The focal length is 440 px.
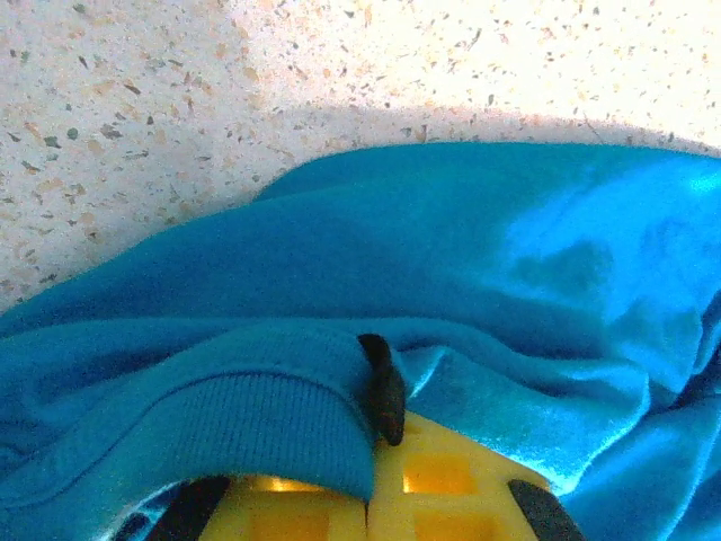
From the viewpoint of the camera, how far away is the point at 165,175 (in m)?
0.110

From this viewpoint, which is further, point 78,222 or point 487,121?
point 487,121

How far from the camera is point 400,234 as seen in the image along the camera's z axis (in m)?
0.133

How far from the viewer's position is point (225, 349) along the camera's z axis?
8.1 centimetres

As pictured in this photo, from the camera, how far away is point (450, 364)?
0.136 m

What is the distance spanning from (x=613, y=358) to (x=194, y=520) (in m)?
0.168

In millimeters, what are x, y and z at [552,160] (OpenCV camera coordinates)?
(67, -38, 153)

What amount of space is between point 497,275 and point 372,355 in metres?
0.077

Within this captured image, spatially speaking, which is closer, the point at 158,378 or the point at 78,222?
the point at 158,378

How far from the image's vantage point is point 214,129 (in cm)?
11.2

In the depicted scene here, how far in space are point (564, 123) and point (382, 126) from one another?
0.248 feet

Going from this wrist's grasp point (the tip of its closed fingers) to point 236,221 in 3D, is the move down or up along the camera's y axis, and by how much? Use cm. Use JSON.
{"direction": "up", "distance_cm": 4.7}

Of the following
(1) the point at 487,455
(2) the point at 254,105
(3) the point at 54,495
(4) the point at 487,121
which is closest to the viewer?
(1) the point at 487,455

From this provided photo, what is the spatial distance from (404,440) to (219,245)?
67 mm

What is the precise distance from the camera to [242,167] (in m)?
0.117

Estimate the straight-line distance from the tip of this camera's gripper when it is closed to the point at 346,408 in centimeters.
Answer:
2.1

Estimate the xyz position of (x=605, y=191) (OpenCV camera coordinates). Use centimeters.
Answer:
(9.1, -2.9, 16.2)

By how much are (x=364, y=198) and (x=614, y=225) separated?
0.353 ft

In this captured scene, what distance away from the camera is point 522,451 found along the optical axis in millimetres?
145

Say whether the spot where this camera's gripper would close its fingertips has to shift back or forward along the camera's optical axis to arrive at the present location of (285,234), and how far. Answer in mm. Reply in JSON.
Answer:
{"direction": "forward", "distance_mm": 25}

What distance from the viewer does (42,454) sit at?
94 mm

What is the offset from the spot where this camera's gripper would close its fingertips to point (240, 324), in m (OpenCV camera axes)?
(-0.031, -0.021, 0.016)

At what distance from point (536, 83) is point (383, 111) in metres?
0.061

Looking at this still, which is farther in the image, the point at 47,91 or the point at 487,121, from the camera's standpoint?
the point at 487,121

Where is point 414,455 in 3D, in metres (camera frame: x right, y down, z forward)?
(0.009, 0.030, 0.070)

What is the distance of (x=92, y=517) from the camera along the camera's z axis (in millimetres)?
82

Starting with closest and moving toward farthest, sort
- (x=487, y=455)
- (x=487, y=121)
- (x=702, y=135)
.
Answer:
(x=487, y=455)
(x=487, y=121)
(x=702, y=135)
